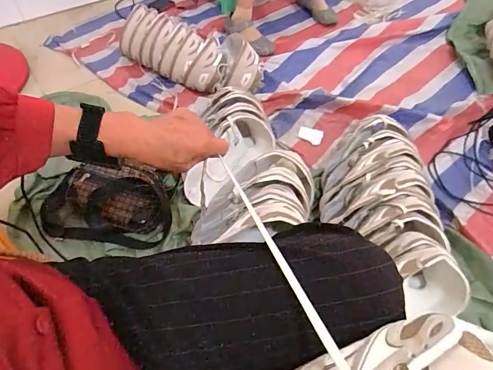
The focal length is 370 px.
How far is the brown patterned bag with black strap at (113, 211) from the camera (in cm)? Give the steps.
Opposite edges: (41, 206), (171, 224)
Real size ≈ 30.9 cm
Apparent size = √((171 − 41)² + (224 − 206)²) = 131 px
Depth = focal length × real size / apparent size = 370 × 30.9 / 131 = 87.3 cm
